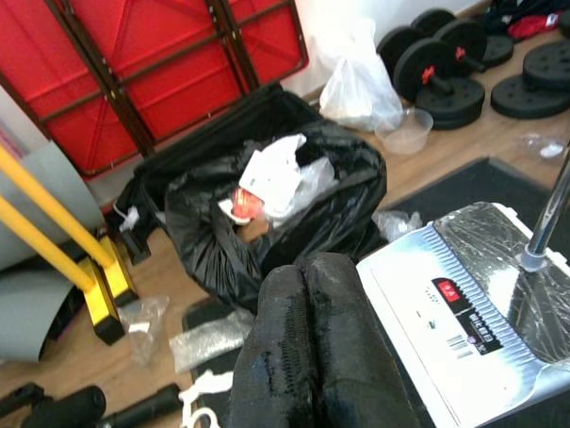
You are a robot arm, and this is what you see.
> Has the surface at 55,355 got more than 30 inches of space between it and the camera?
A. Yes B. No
A
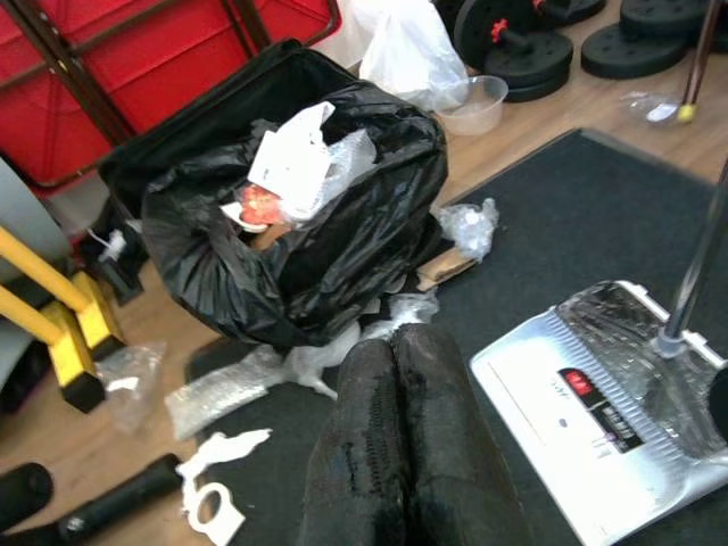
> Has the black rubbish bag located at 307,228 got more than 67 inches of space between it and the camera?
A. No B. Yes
A
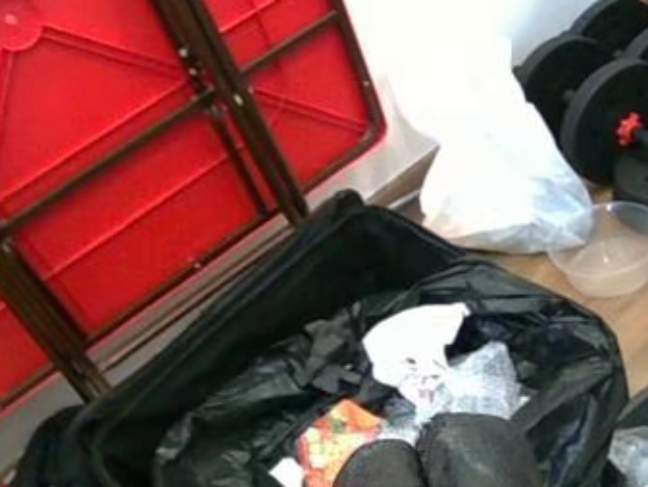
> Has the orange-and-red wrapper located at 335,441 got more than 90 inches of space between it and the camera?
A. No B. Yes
A
